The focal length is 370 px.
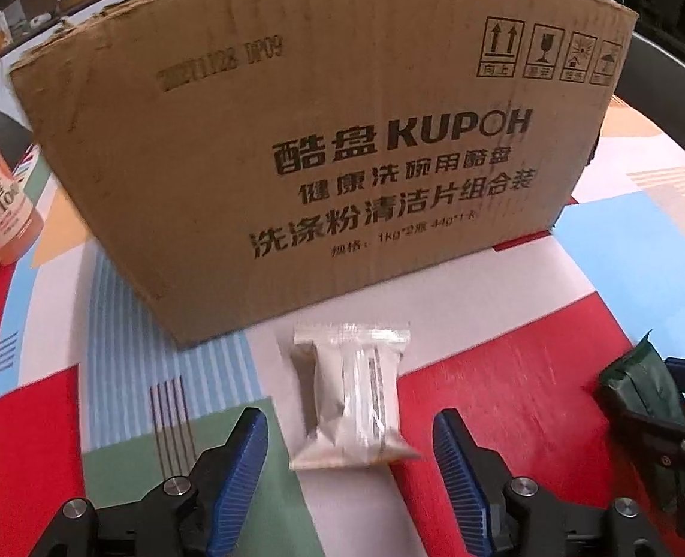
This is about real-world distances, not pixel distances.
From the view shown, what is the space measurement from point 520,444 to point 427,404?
46mm

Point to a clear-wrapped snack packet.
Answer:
(350, 400)

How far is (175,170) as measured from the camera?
98mm

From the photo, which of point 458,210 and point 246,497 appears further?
point 458,210

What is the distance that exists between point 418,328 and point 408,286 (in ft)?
0.081

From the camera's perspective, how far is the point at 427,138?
121 mm

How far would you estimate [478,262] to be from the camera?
19.4cm

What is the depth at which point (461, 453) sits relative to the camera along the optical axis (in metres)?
0.085

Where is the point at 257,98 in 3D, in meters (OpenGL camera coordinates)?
(-0.023, 0.050, -0.091)

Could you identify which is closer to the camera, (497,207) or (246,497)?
(246,497)

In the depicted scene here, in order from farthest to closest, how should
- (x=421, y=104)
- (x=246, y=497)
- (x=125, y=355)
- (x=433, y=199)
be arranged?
(x=125, y=355)
(x=433, y=199)
(x=421, y=104)
(x=246, y=497)

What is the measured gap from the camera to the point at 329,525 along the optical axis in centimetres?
12.0

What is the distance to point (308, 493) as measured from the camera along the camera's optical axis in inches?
5.04

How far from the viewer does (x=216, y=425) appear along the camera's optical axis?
0.147 metres

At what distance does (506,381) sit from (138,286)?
162mm

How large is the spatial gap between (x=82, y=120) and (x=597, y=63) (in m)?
0.183

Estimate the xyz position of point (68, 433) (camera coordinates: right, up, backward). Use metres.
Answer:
(-0.148, -0.077, -0.144)

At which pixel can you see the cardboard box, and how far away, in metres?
[329, 154], 0.115 metres

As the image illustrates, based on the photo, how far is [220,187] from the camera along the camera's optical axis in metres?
0.109
